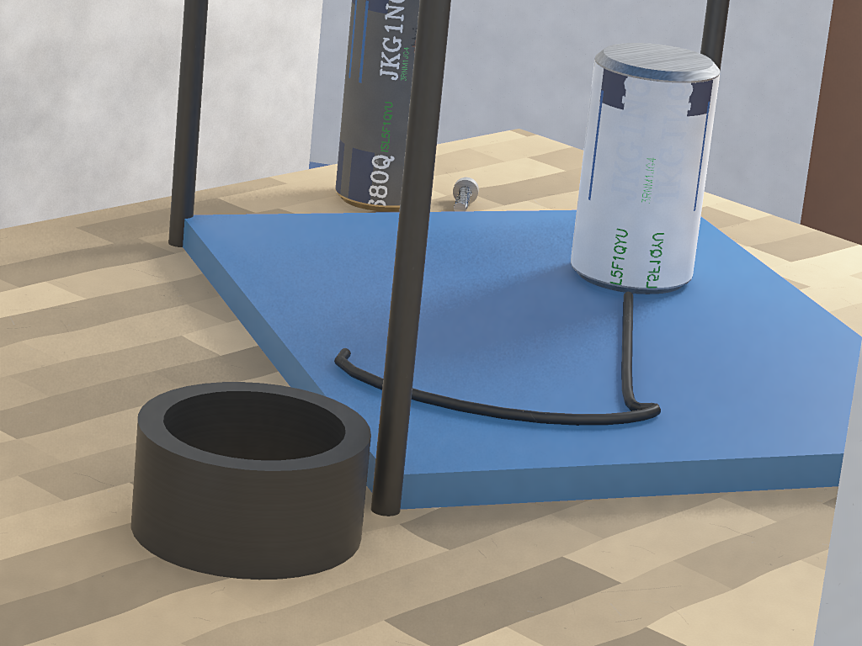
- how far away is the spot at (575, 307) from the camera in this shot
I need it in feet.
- approx. 4.6 ft
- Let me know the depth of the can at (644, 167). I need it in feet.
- approx. 4.6 ft
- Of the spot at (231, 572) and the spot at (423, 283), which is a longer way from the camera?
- the spot at (423, 283)
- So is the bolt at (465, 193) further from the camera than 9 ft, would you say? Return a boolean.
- false
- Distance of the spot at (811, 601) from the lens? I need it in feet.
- approx. 3.7 ft
